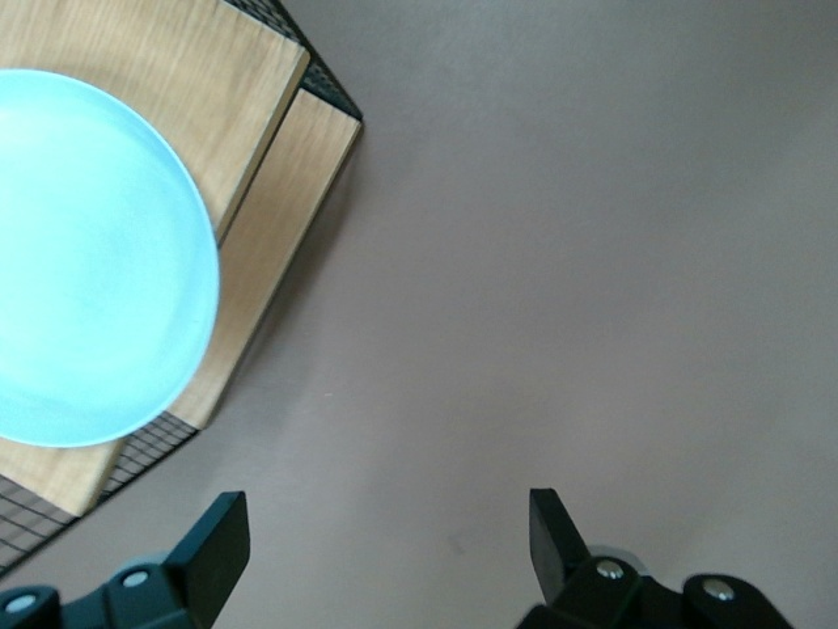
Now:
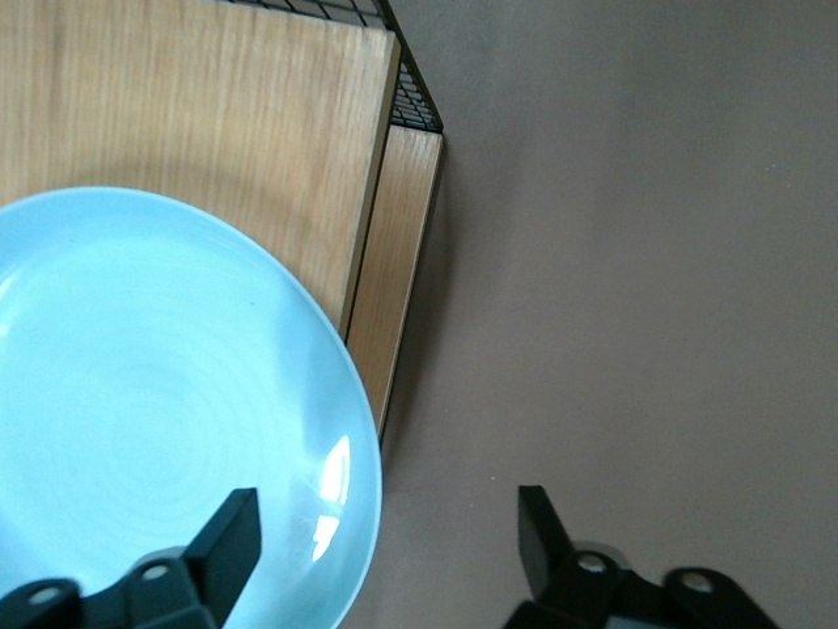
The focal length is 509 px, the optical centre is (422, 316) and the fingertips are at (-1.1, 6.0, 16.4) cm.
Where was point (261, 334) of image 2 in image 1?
[162, 214]
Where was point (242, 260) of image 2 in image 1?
[163, 160]
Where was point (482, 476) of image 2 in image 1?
[322, 390]
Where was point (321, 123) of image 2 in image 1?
[241, 89]
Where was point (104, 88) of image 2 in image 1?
[99, 11]
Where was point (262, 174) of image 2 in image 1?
[194, 109]
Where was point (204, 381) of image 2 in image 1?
[116, 234]
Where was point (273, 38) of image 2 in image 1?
[225, 23]
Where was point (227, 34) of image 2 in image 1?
[195, 8]
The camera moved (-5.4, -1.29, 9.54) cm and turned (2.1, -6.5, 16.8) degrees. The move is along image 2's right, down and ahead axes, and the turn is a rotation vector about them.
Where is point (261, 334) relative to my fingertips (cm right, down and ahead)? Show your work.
In image 1: (162, 214)
Lens distortion: small
With the camera's turn undone = (162, 214) rotated by (-2.1, 6.5, -16.8) degrees = (217, 305)
Disparity in x = 217 − 261 = -44 px
Pixels from centre = 217 − 422 = -205 px
Depth = (focal length × move right − pixels from centre × move ahead) / disparity = (509 × (-5.4) − (-205) × 9.54) / (-44) = (-2748.6 − (-1955.7)) / (-44) = -792.9 / (-44) = 18.0 cm
Right of the camera = (x − centre x) × depth / focal length = (261 − 422) × 18.0 / 509 = -5.7 cm
Down from the camera = (y − centre y) × depth / focal length = (334 − 316) × 18.0 / 509 = 0.6 cm
From the fingertips = (right, down, depth) − fingertips = (-5.7, 0.6, 18.0) − (-1.1, 6.0, 16.4) = (-4.6, -5.4, 1.6) cm
If I closed now, would that point be between the fingertips? no
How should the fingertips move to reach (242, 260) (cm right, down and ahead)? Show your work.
In image 1: (163, 160)
Lens distortion: small
With the camera's turn undone = (163, 160) rotated by (-2.1, 6.5, -16.8) degrees = (204, 256)
Disparity in x = 204 − 242 = -38 px
Pixels from centre = 204 − 422 = -218 px
Depth = (focal length × move right − pixels from centre × move ahead) / disparity = (509 × (-5.4) − (-218) × 9.54) / (-38) = (-2748.6 − (-2079.72)) / (-38) = -668.88 / (-38) = 17.6 cm
Right of the camera = (x − centre x) × depth / focal length = (242 − 422) × 17.6 / 509 = -6.2 cm
Down from the camera = (y − centre y) × depth / focal length = (260 − 316) × 17.6 / 509 = -1.9 cm
From the fingertips = (right, down, depth) − fingertips = (-6.2, -1.9, 17.6) − (-1.1, 6.0, 16.4) = (-5.1, -7.9, 1.2) cm
If I closed now, would that point be between the fingertips? no
